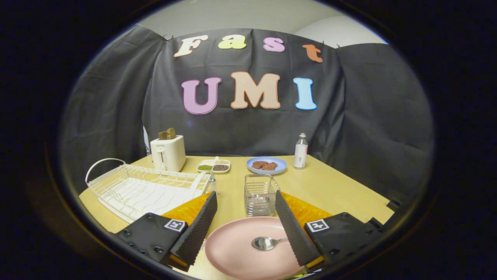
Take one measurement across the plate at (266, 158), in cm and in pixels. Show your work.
True span ≈ 20.1 cm
Edges: (246, 163), (286, 167)
Apparent span = sqrt((286 - 246)^2 + (167 - 163)^2) = 40 px
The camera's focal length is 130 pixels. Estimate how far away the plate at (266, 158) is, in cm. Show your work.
Distance = focal length * true span / apparent span = 130 * 20.1 / 40 = 65.3 cm
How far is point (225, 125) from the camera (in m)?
0.874
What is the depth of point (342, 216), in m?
0.062
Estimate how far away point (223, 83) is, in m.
0.787
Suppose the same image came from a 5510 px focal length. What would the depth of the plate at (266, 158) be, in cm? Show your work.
Distance = focal length * true span / apparent span = 5510 * 20.1 / 40 = 2768.8 cm
